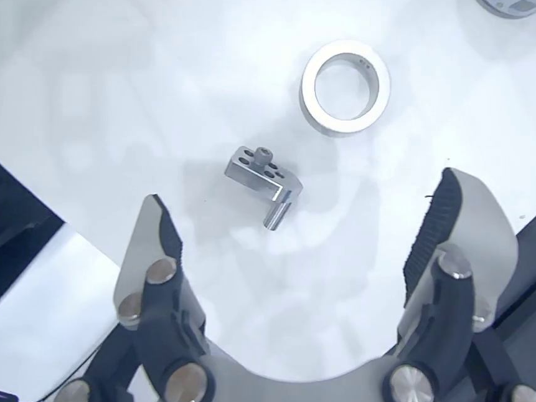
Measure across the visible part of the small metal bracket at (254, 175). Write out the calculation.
True span ≈ 4.2 cm
Edges: (233, 154), (288, 209)
Apparent span = sqrt((288 - 233)^2 + (209 - 154)^2) = 78 px
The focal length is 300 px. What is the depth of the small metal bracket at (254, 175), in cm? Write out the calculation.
Depth = focal length * true span / apparent span = 300 * 4.2 / 78 = 16.2 cm
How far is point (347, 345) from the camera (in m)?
0.21
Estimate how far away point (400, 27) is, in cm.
17.0
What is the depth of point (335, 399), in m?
0.06
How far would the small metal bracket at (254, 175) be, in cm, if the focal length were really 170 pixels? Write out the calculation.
Depth = focal length * true span / apparent span = 170 * 4.2 / 78 = 9.2 cm
